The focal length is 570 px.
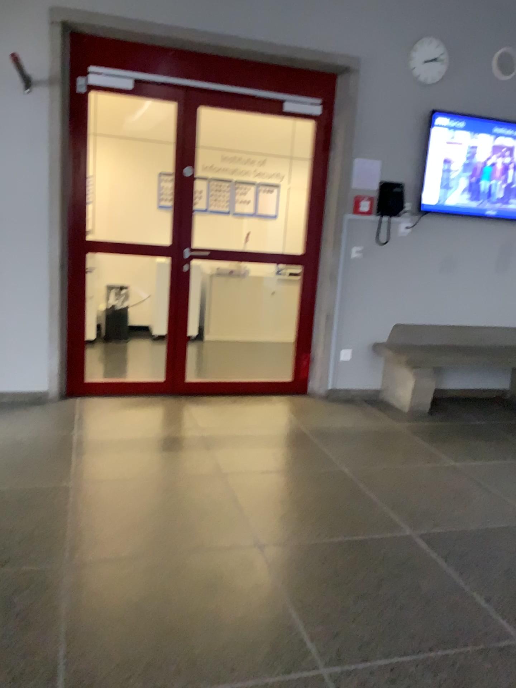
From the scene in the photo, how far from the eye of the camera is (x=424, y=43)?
13.5 ft

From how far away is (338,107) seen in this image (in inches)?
159

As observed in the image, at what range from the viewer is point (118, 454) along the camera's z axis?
9.96 ft

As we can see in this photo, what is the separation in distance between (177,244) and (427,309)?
2063 mm

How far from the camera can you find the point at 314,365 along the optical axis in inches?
174

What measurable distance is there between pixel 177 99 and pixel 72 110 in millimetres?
693

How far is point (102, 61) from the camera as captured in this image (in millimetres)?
3658

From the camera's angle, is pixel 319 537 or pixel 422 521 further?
pixel 422 521

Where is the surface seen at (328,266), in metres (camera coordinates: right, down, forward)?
(0.53, -0.53, 4.27)

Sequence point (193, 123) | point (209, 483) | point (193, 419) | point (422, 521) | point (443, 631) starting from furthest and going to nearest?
point (193, 123), point (193, 419), point (209, 483), point (422, 521), point (443, 631)

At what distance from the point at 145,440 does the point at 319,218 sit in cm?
208

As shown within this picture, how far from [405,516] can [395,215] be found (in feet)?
8.11

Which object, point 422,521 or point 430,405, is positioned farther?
point 430,405

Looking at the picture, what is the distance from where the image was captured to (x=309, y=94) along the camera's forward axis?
4.05 metres

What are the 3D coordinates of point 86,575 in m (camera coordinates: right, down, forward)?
(-0.59, 0.83, 1.98)

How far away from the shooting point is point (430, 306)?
15.1 feet

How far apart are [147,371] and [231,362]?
2.38ft

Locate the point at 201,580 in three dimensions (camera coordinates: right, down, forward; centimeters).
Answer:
(-19, 86, 200)

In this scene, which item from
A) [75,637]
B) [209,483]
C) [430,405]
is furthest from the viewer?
[430,405]

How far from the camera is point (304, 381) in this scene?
444cm

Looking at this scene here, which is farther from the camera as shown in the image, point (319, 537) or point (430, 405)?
point (430, 405)

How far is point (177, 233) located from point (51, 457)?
1.81 meters

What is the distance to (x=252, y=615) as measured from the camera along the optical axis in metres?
1.84
